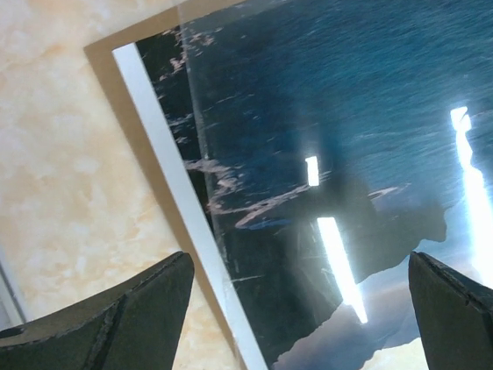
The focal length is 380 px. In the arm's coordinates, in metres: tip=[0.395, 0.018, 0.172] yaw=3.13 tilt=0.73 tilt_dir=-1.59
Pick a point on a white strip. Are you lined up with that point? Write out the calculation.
White strip: at (126, 54)
Spot straight below the gripper: (297, 205)
Offset right in the image ≈ -0.124 m
Offset up in the image ≈ 0.112 m
Image right, in the arm's axes = (cos(yaw), sin(yaw)) = (cos(3.13), sin(3.13)) = (-1.000, 0.012)
Image up, in the arm's axes = (-sin(yaw), cos(yaw)) = (-0.012, -1.000)
Move = offset right × image right + offset up × image up = -0.124 × (-1.000, 0.012) + 0.112 × (-0.012, -1.000) = (0.123, -0.113) m
New position = tip + move = (0.395, 0.018) + (0.123, -0.113) = (0.518, -0.095) m
Distance to move = √(0.123² + (-0.113)²) = 0.167 m
Lined up (within 0.02 m)? 0.167 ≥ 0.02, so no
